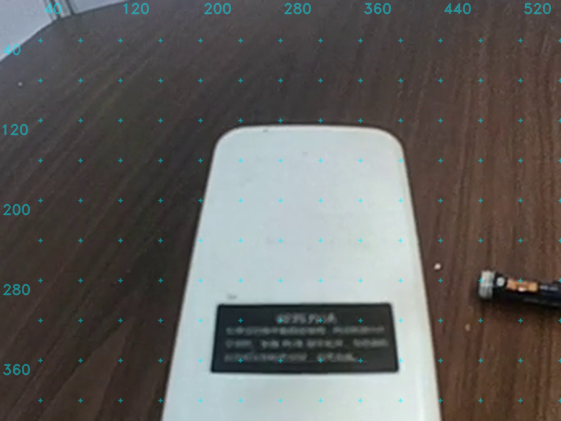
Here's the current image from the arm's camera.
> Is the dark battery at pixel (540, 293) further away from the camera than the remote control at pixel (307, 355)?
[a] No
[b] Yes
[b]
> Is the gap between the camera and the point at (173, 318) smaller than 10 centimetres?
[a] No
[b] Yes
[a]
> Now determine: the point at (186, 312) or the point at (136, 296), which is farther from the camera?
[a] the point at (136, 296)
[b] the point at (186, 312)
[a]
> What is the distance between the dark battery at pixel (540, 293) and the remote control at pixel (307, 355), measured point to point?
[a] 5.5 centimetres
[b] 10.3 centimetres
[b]
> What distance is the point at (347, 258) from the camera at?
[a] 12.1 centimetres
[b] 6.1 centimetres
[a]
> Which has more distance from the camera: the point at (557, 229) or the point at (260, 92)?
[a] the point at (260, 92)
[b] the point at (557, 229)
[a]
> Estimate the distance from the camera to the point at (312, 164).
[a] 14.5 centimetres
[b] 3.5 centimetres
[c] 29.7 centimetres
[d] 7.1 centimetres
[a]
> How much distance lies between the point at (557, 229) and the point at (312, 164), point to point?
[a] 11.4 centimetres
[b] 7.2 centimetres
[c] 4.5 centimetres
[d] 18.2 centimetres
[a]
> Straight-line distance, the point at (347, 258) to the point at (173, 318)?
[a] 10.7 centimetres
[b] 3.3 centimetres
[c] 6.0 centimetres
[a]
